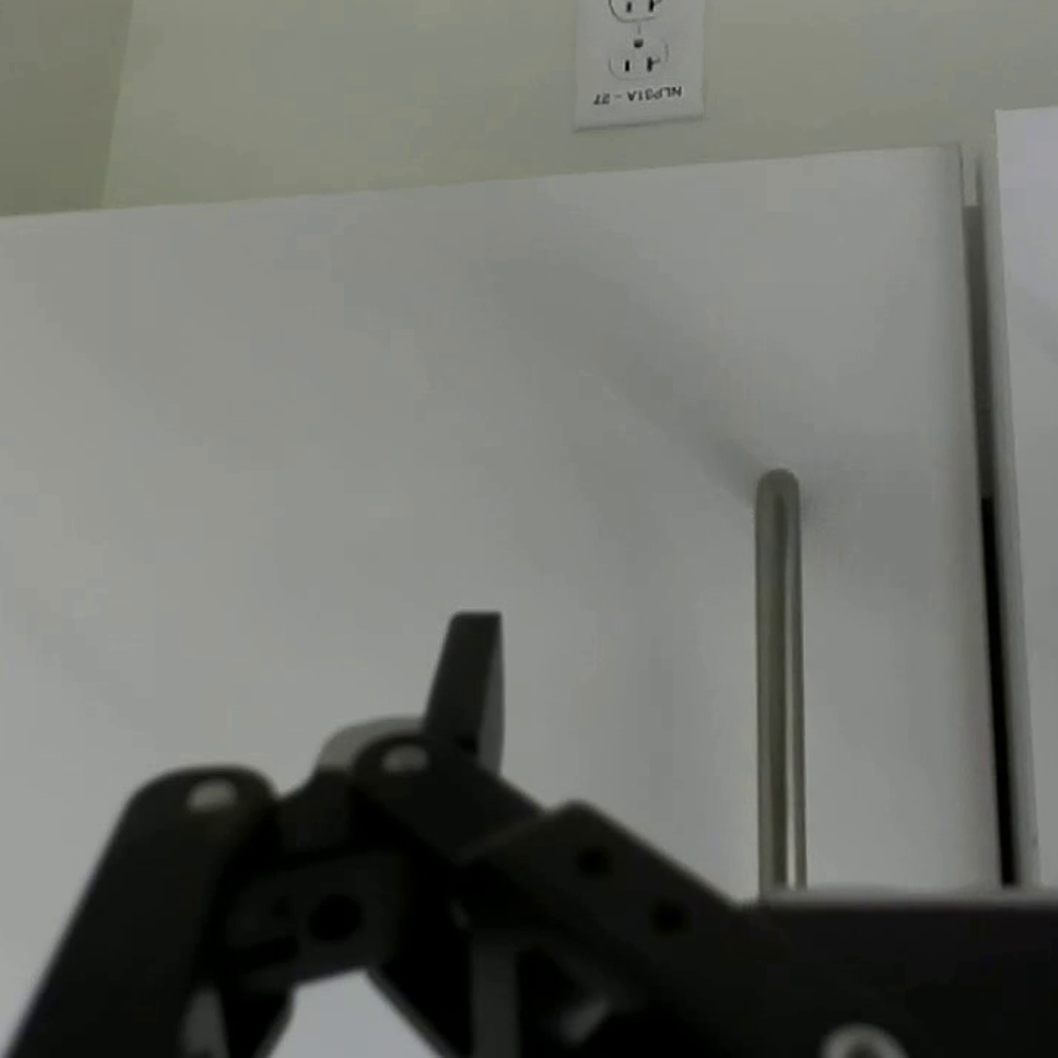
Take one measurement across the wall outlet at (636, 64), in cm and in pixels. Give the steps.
True size ≈ 7.3 cm
Edge pixels: (576, 64), (703, 64)
Size in the image = 703 - 576 = 127 px
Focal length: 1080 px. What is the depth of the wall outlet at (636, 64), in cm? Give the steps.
Distance from the camera = focal length × true size / size in the image = 1080 × 7.3 / 127 = 62.1 cm
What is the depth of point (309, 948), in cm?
11.3
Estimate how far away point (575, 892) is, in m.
0.088
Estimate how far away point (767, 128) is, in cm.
59.5
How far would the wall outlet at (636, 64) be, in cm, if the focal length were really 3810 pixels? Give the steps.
Distance from the camera = focal length × true size / size in the image = 3810 × 7.3 / 127 = 219.0 cm
